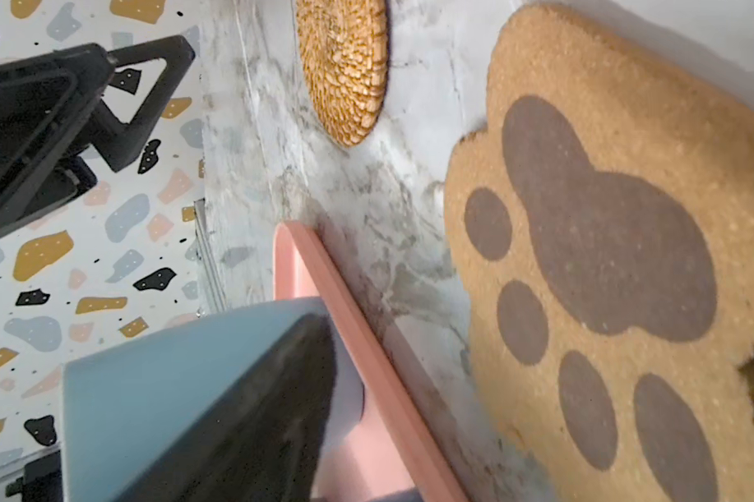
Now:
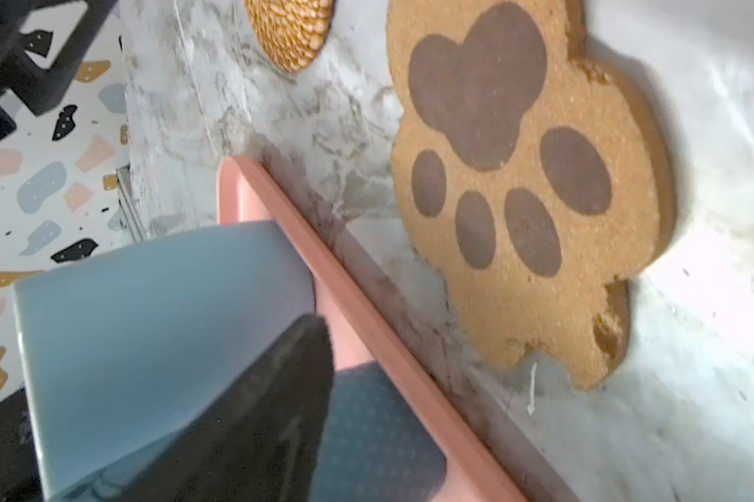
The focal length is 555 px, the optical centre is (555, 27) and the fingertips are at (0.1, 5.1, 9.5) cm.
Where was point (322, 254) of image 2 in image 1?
[369, 345]
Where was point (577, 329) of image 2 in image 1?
out of view
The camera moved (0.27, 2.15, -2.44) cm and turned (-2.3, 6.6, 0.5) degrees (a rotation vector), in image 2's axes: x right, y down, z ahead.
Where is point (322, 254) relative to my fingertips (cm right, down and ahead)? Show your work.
Match in image 1: (369, 345)
Lens distortion: small
Corrected for the turn = (369, 345) rotated by (2.3, -6.6, -0.5) degrees = (303, 332)
Shift in y = 332 − 254 = 78 px
Pixels from centre = 332 − 27 = 305 px
Depth = (focal length × move down − pixels from centre × move ahead) ÷ shift = (555 × 2.15 − 305 × (-2.44)) ÷ 78 = (1193.25 − (-744.2)) ÷ 78 = 1937.45 ÷ 78 = 24.8 cm
Right of the camera ≈ -10.4 cm
Down from the camera ≈ 9.5 cm
Offset = (right, down, depth) − fingertips = (-10.4, 9.5, 24.8) − (0.1, 5.1, 9.5) = (-10.5, 4.4, 15.3) cm
Between the fingers? no
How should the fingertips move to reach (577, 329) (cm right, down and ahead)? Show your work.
Match in image 1: out of view, so can't triangulate
Depth ≈ 14.6 cm
Right of the camera ≈ 0.6 cm
Down from the camera ≈ 7.4 cm
Offset = (right, down, depth) − fingertips = (0.6, 7.4, 14.6) − (0.1, 5.1, 9.5) = (0.5, 2.3, 5.1) cm
Between the fingers? no
